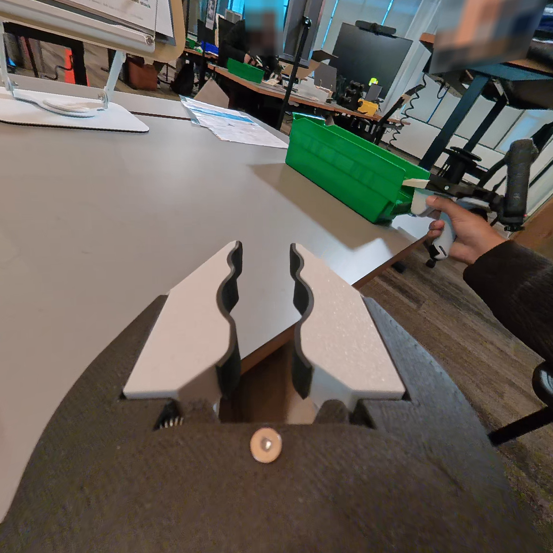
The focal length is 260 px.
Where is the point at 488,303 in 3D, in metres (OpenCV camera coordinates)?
(0.303, 0.037, 0.383)

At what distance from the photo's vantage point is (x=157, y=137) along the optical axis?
1.577 feet

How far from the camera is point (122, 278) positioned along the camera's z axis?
0.217 meters

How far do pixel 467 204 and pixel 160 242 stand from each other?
45.9 centimetres

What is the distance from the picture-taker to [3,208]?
0.233m

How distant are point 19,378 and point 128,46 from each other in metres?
0.475

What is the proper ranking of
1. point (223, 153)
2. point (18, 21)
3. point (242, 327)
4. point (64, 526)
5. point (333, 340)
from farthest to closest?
1. point (223, 153)
2. point (18, 21)
3. point (242, 327)
4. point (333, 340)
5. point (64, 526)

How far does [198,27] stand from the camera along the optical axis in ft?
10.095

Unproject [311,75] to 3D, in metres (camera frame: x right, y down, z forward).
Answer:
(0.447, -2.589, 3.268)

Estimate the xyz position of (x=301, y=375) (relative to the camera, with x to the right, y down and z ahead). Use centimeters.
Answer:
(0.7, 2.8, 7.6)

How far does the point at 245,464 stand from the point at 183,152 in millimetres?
517

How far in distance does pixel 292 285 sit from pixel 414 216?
0.447 meters

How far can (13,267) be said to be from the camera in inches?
7.62

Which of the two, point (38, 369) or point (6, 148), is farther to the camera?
point (6, 148)

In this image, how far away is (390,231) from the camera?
480 millimetres

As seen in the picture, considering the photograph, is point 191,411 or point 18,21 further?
point 18,21

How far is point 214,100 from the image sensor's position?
2.496 meters

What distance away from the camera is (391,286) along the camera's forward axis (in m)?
1.731

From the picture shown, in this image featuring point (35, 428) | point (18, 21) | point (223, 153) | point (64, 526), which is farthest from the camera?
point (223, 153)

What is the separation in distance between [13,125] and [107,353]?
487 mm

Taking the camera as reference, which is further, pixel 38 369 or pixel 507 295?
pixel 507 295

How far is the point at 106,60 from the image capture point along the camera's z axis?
436.9cm

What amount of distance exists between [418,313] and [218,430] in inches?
70.11
